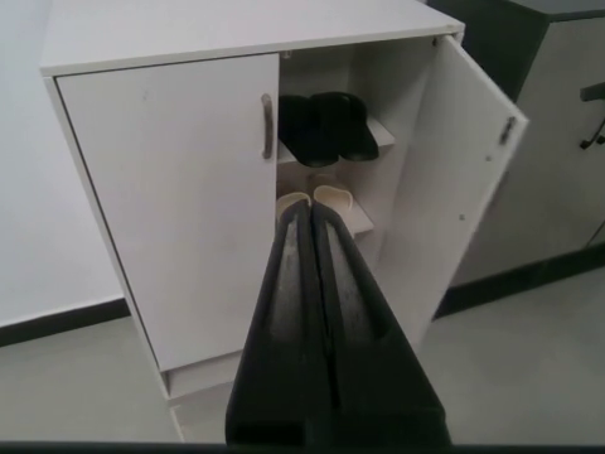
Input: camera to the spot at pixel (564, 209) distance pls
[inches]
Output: 39.7 inches
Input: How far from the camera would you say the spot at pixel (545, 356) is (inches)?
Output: 44.7 inches
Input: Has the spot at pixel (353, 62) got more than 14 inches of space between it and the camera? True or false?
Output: true
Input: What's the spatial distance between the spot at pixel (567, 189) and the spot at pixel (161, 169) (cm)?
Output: 87.4 centimeters
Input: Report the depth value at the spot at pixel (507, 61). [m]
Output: 0.680 meters
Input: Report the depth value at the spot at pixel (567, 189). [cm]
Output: 94.8 centimeters
